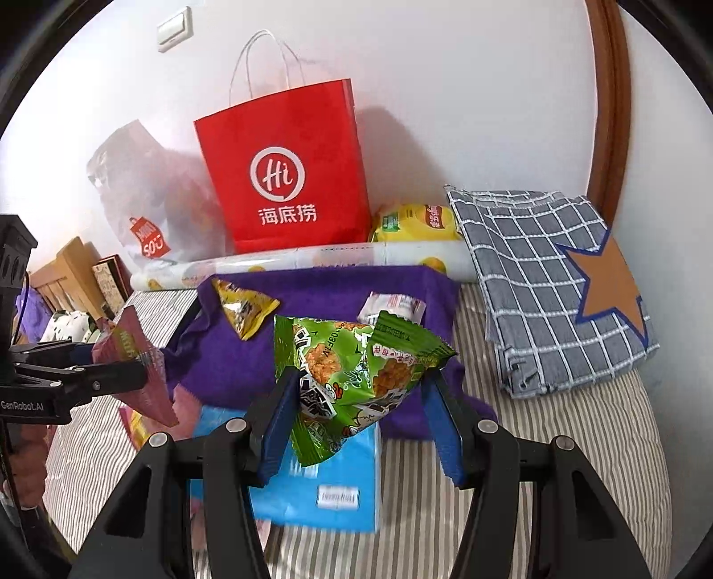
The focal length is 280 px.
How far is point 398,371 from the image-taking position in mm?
97

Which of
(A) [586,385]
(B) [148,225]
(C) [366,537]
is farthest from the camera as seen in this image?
(B) [148,225]

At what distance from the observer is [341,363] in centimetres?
10.1

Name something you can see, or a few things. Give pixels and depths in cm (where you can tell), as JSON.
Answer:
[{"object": "red paper bag", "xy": [284, 177], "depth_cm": 34.3}, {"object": "folded checked cloth", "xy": [548, 281], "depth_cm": 29.0}, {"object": "blue packet", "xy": [329, 481], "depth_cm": 15.2}, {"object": "yellow chip bag", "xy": [413, 223], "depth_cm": 41.5}, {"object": "striped bed", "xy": [600, 438]}, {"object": "patterned roll", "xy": [312, 261], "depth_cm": 36.8}]

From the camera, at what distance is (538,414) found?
0.217 metres

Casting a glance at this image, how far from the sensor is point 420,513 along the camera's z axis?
0.564 ft

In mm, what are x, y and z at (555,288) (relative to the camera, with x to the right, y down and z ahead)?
(242, -19, 284)

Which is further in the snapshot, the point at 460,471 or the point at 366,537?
the point at 366,537

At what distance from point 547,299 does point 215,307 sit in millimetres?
447

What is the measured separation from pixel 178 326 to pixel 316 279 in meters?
0.205

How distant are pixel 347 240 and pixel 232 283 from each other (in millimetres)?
186

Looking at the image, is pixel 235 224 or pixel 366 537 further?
pixel 235 224

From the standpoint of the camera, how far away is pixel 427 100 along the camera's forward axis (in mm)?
345

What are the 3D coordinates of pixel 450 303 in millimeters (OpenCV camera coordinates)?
(107, 0, 322)

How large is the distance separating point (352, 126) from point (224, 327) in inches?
12.50

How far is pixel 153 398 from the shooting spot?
0.132 m

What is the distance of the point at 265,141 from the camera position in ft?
1.001

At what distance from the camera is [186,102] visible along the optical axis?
340 mm
